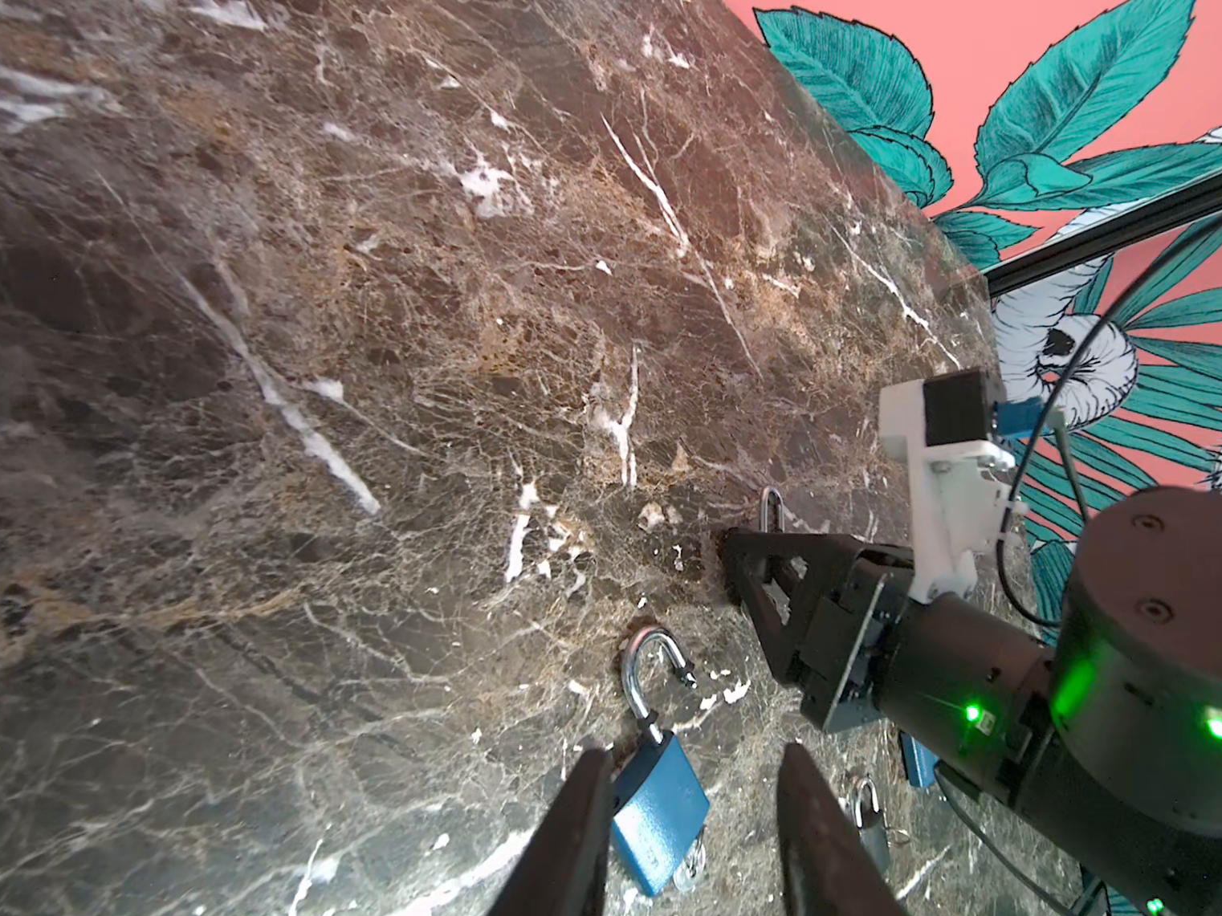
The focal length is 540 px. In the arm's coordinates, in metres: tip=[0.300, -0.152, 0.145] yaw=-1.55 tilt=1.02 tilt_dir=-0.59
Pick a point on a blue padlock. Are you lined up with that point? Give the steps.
Blue padlock: at (657, 821)
Going straight down, the gripper lands at: (416, 715)
Error right in the image ≈ 0.096 m
Error up in the image ≈ -0.045 m
Image right, in the arm's axes = (cos(yaw), sin(yaw)) = (cos(-1.55), sin(-1.55)) = (0.021, -1.000)
Image up, in the arm's axes = (-sin(yaw), cos(yaw)) = (1.000, 0.021)
Move = error right · image right + error up · image up = 0.096 · (0.021, -1.000) + (-0.045) · (1.000, 0.021) = (-0.043, -0.097) m
New position = tip + move = (0.300, -0.152) + (-0.043, -0.097) = (0.257, -0.249) m
Distance to move = √((-0.043)² + (-0.097)²) = 0.106 m
Lined up (within 0.02 m)? 0.106 ≥ 0.02, so no
